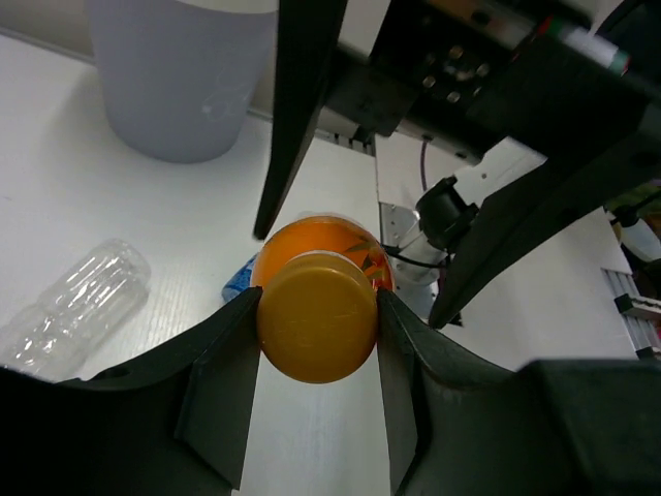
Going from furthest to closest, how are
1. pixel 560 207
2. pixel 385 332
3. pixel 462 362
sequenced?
pixel 560 207
pixel 385 332
pixel 462 362

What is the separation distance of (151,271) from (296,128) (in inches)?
15.00

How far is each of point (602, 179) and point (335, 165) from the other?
572 mm

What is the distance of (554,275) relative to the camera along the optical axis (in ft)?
2.488

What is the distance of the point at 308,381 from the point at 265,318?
2.5 centimetres

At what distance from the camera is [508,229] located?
16.9cm

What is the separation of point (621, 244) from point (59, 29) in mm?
1687

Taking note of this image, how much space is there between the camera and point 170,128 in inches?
20.33

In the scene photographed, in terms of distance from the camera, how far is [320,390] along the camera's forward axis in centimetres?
47.8

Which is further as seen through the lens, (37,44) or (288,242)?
(37,44)

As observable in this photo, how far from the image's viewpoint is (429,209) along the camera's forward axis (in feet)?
1.717

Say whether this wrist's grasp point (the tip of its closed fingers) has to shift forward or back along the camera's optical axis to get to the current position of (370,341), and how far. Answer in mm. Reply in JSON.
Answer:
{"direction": "back", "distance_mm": 19}

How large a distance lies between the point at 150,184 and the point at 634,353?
857mm

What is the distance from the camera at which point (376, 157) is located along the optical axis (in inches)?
29.40

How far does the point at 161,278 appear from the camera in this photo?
47.8cm

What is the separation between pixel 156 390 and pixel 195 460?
0.079ft

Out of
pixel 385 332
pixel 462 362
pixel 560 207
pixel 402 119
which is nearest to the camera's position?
pixel 462 362

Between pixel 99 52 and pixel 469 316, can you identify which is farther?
pixel 469 316

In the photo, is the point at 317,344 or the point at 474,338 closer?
the point at 317,344

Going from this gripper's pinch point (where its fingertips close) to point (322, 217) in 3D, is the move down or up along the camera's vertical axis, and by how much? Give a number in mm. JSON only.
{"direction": "up", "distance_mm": 32}

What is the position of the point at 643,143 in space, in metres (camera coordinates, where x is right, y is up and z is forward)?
(0.101, 0.034, 0.131)

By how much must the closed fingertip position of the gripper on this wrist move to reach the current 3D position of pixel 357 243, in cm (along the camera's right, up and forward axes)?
(1.6, 2.1, 1.6)

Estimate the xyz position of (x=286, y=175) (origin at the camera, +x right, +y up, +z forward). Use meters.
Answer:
(-0.021, 0.032, 0.175)

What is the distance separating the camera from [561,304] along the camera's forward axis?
2.367 feet

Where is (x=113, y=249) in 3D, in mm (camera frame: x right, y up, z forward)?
(-258, -1, 468)

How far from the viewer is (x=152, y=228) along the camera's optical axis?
50.7 cm

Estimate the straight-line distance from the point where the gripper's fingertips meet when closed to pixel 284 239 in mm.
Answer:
29
